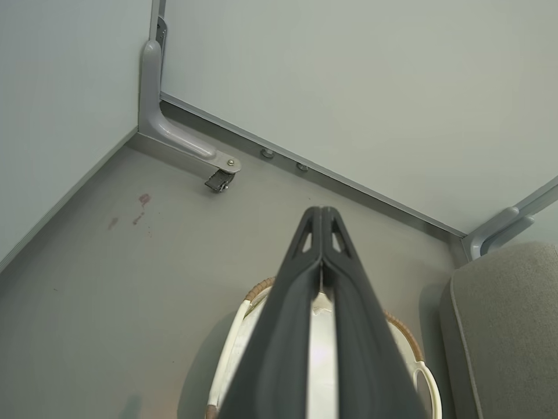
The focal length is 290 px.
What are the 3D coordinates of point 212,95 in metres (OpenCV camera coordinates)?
(-0.146, -0.254, 0.642)

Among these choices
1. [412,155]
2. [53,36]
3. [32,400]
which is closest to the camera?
[53,36]

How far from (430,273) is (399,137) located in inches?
16.06

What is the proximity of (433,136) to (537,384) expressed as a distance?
19.50 inches

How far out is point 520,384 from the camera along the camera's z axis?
0.387 m

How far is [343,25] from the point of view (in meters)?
0.487

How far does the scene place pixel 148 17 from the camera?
1.401ft

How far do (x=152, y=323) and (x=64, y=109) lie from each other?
0.321 metres

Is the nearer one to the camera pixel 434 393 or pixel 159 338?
pixel 434 393

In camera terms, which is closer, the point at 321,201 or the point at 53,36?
the point at 53,36

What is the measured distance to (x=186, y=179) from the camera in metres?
0.650

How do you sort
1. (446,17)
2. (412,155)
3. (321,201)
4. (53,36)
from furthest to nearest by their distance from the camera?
1. (321,201)
2. (412,155)
3. (446,17)
4. (53,36)

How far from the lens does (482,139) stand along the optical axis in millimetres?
588

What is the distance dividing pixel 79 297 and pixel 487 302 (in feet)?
2.267

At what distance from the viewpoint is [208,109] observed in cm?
67.1

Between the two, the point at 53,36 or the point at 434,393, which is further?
the point at 434,393

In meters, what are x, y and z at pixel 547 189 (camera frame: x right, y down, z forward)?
(0.703, -0.051, 0.647)

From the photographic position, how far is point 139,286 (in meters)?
0.488

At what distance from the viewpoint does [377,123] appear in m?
0.613

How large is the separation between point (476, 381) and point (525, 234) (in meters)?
0.555

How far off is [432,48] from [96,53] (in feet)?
1.750

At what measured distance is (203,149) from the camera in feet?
1.963

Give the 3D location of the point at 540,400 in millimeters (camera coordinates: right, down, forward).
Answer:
(375, 278, 354)
